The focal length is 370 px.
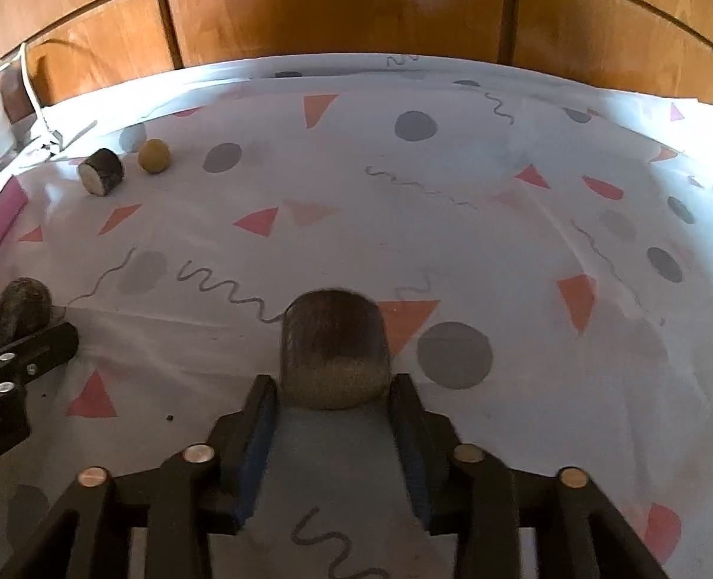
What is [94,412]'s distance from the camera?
11.2cm

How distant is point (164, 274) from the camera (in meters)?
0.164

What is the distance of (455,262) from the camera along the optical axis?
0.165 m

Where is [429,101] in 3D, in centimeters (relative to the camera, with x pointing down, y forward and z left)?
(-13.8, 23.9, -5.6)

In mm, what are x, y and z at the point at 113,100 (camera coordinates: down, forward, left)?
(-236, 332, 297)

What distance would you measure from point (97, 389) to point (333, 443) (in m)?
0.100

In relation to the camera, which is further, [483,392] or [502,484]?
[483,392]

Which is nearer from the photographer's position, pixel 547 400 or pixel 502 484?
pixel 502 484

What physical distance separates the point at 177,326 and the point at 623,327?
0.664ft

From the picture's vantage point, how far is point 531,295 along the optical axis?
152 millimetres

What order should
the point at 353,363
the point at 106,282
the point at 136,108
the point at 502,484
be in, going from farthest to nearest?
the point at 136,108 > the point at 106,282 > the point at 353,363 > the point at 502,484

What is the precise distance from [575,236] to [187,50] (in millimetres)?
440

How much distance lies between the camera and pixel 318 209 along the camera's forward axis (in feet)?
0.633

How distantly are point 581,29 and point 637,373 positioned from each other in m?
0.392

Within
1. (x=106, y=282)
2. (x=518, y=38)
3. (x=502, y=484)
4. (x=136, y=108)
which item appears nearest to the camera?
(x=502, y=484)

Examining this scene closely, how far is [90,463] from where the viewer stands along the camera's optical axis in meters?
0.098

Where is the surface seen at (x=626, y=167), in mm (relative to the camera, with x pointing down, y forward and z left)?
(-99, 228, -225)

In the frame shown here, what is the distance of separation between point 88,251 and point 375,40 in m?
0.344

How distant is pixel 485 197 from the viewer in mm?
201

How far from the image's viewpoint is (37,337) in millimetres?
110

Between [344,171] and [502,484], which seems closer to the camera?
[502,484]

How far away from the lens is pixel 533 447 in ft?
0.349

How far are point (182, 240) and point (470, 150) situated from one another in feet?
0.627
